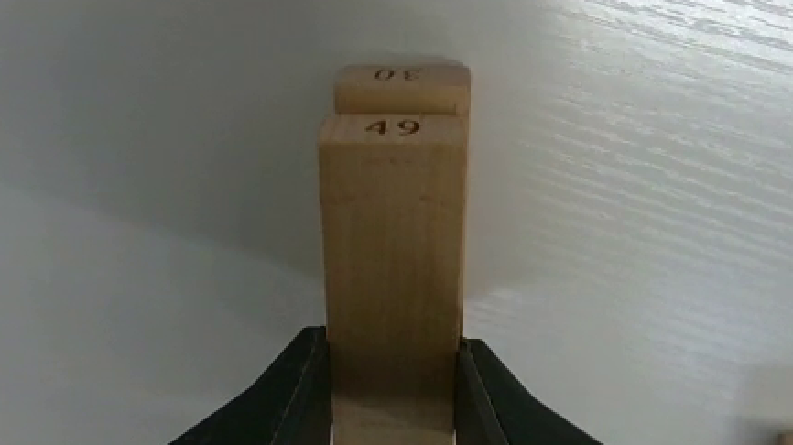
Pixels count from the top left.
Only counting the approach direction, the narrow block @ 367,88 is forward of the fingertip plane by 2.4 centimeters.
